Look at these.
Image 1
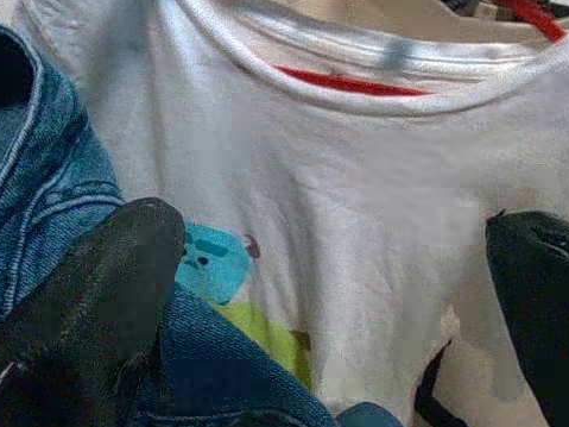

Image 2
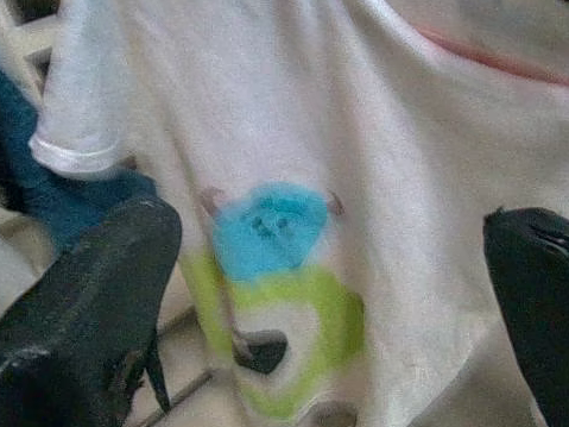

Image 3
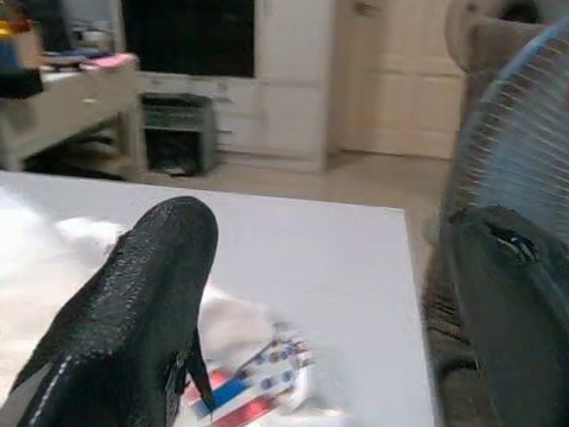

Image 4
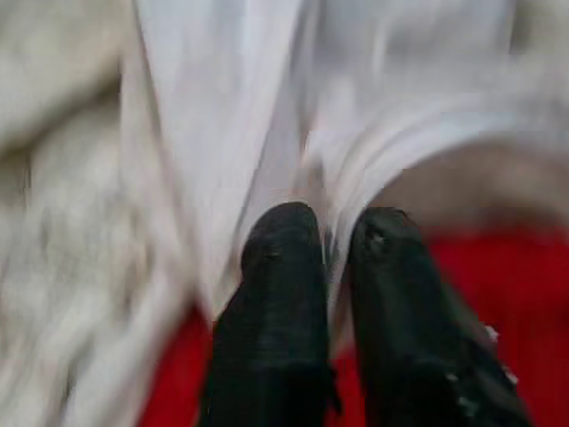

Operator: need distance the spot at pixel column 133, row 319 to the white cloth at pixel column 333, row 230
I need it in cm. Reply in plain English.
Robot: It comes to 12.3 centimetres.
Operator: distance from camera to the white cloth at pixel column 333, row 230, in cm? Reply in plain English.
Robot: I'd say 9.3 centimetres.
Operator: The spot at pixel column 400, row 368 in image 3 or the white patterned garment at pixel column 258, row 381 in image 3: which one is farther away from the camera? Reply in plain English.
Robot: The spot at pixel column 400, row 368 in image 3 lies farther out.
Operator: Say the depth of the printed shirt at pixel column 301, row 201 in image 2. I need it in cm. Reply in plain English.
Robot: The depth is 37.0 centimetres.
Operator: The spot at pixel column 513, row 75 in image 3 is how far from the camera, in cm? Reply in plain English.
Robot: Approximately 40.4 centimetres.
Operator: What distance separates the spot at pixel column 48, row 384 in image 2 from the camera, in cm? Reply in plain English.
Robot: About 6.2 centimetres.
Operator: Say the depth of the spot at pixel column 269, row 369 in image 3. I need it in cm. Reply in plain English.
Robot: The camera is 23.5 centimetres from the spot at pixel column 269, row 369 in image 3.
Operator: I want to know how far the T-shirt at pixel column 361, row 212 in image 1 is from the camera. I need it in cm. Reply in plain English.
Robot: The camera is 31.6 centimetres from the T-shirt at pixel column 361, row 212 in image 1.
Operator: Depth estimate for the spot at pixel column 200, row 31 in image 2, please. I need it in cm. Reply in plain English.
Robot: About 30.8 centimetres from the camera.
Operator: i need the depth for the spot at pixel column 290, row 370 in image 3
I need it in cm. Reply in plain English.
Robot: Its depth is about 24.3 centimetres.
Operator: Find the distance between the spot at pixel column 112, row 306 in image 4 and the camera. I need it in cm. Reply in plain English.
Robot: It's roughly 20.0 centimetres from the lens.
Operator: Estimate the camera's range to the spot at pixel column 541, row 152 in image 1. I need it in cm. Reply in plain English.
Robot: 25.2 centimetres, roughly.
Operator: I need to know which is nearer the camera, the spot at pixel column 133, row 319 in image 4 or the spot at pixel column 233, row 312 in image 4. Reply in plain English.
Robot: The spot at pixel column 233, row 312 in image 4 is in front.
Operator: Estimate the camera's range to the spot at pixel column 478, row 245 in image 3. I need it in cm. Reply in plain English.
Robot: The camera is 8.7 centimetres from the spot at pixel column 478, row 245 in image 3.
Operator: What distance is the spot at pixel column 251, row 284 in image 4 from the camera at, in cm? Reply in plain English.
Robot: It's about 6.9 centimetres away.
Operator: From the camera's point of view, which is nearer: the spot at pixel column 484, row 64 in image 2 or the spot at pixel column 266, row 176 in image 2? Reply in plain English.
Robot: The spot at pixel column 484, row 64 in image 2, I think.
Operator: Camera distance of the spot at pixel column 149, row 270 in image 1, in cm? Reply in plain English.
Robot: Estimated at 8.5 centimetres.
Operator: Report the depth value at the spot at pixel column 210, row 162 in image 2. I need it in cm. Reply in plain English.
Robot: Around 35.9 centimetres.
